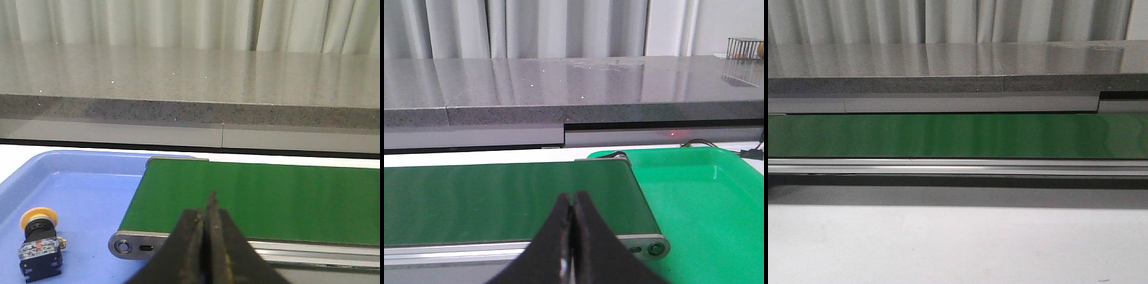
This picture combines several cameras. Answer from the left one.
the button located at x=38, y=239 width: 0.045 metres
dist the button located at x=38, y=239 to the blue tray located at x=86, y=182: 0.169 metres
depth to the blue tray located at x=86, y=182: 0.513 metres
